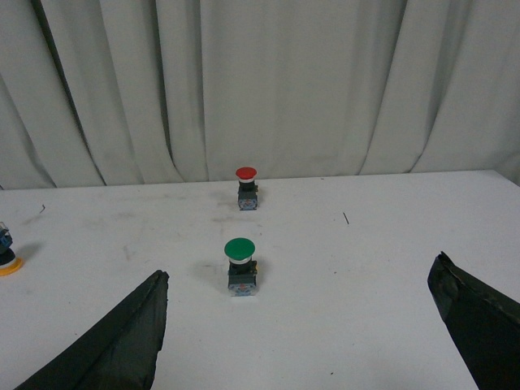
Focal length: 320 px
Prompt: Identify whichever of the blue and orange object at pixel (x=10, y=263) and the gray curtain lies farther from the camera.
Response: the gray curtain

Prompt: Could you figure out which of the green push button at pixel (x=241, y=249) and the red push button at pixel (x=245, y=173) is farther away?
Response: the red push button

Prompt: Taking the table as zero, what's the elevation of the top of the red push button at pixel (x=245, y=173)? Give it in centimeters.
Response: approximately 7.6 cm

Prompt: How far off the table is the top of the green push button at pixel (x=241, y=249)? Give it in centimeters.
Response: approximately 7.7 cm

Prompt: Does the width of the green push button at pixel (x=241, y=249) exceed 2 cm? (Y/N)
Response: Y

